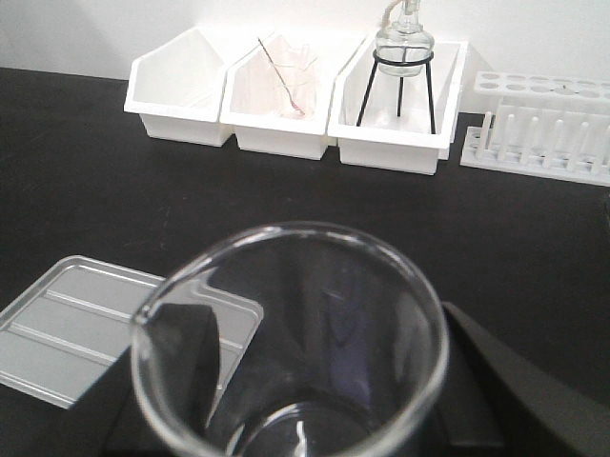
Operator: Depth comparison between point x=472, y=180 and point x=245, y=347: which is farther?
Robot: point x=472, y=180
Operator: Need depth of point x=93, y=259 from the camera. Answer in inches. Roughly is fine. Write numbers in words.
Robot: twenty-one inches
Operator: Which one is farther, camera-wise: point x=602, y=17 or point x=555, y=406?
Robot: point x=602, y=17
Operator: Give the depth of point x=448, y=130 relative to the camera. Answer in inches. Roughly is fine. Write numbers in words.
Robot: twenty-three inches
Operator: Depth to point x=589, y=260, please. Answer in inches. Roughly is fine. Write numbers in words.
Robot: nineteen inches
